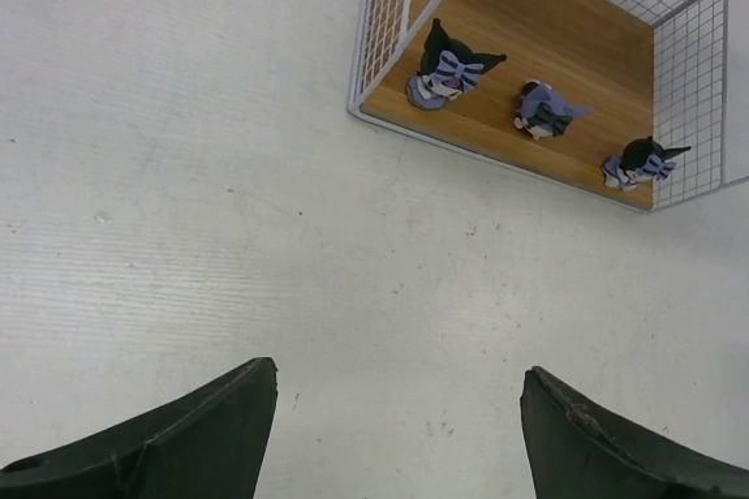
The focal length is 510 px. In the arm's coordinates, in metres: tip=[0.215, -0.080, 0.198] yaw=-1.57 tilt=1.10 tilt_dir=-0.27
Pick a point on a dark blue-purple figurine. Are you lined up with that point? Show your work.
Dark blue-purple figurine: at (450, 72)
Spot straight below the gripper: (268, 383)
Offset right in the image ≈ 0.087 m
Offset up in the image ≈ 0.191 m
Image right, in the arm's axes = (cos(yaw), sin(yaw)) = (cos(-1.57), sin(-1.57)) = (0.001, -1.000)
Image up, in the arm's axes = (-sin(yaw), cos(yaw)) = (1.000, 0.001)
Move = offset right × image right + offset up × image up = 0.087 × (0.001, -1.000) + 0.191 × (1.000, 0.001) = (0.191, -0.087) m
Goal = tip + move = (0.215, -0.080) + (0.191, -0.087) = (0.406, -0.167) m
Length of the move = √(0.191² + (-0.087)²) = 0.210 m
Lined up (within 0.02 m)? 0.210 ≥ 0.02, so no
